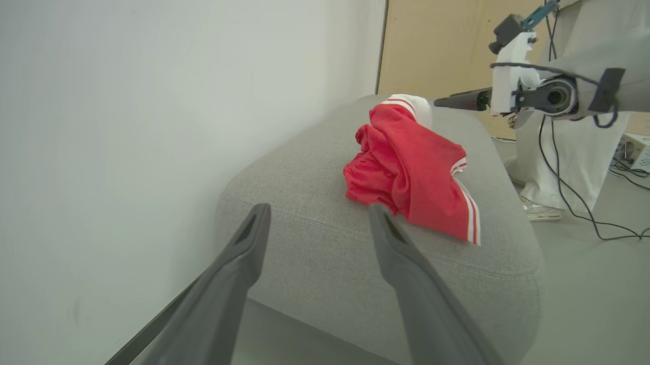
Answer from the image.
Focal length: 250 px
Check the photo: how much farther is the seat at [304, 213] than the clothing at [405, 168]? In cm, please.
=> The seat at [304, 213] is farther by 7.5 cm.
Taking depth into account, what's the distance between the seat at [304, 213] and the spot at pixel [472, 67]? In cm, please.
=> Roughly 161.6 cm.
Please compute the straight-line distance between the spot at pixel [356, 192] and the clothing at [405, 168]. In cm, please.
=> About 7.6 cm apart.
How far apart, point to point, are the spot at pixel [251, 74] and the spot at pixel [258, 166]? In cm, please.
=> Best guess: 25.2 cm.
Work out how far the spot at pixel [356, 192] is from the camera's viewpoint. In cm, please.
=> Looks like 33.6 cm.
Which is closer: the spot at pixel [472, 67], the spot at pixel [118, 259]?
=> Pretty sure it's the spot at pixel [118, 259].
